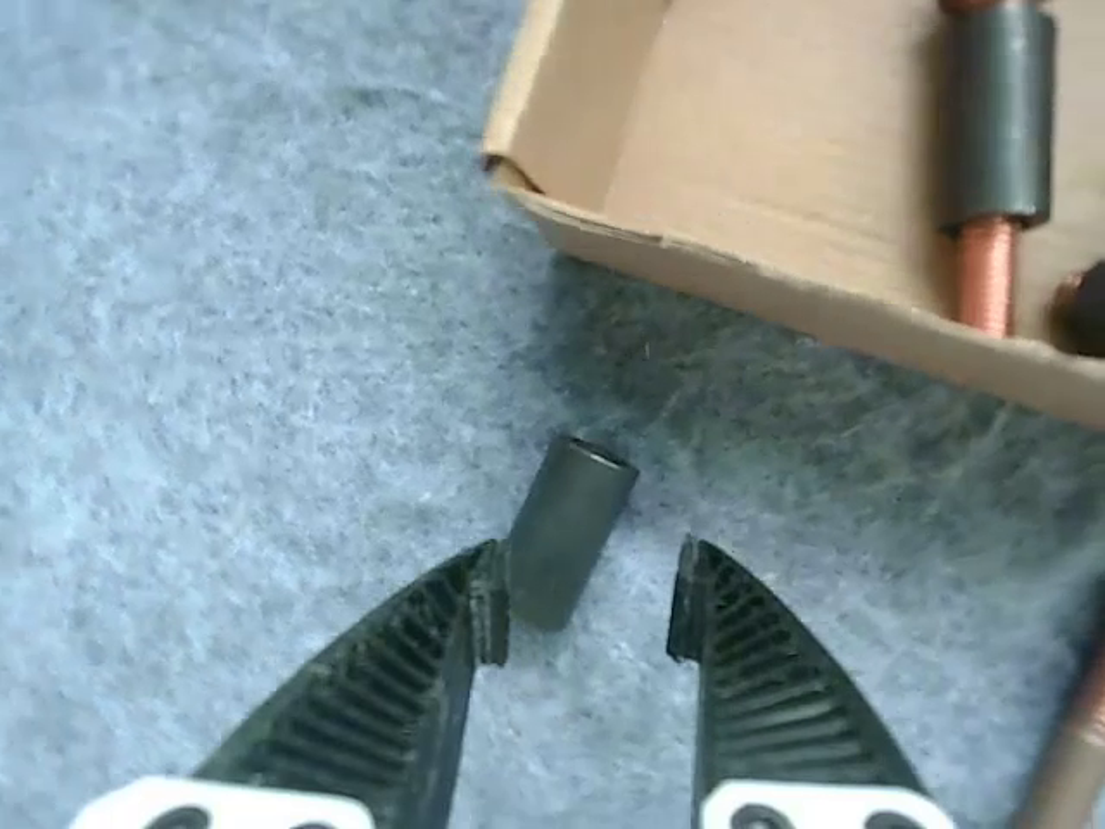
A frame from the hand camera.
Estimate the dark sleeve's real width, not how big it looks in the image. 0.017 m
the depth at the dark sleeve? I'd say 0.144 m.
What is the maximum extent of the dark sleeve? I'd put the dark sleeve at 0.036 m.
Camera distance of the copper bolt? That's 0.133 m.
